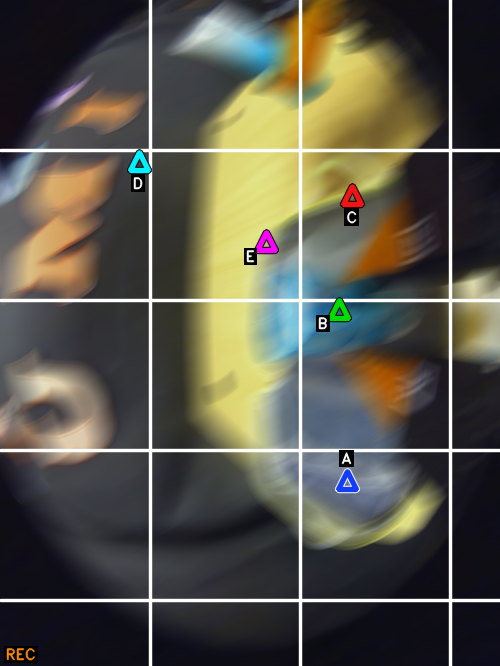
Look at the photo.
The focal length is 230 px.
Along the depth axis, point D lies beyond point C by 23.8 cm.
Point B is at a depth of 9.2 cm.
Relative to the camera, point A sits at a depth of 23.6 cm.
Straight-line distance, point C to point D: 66.7 cm.
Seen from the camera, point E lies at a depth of 32.6 cm.
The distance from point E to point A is 38.9 cm.
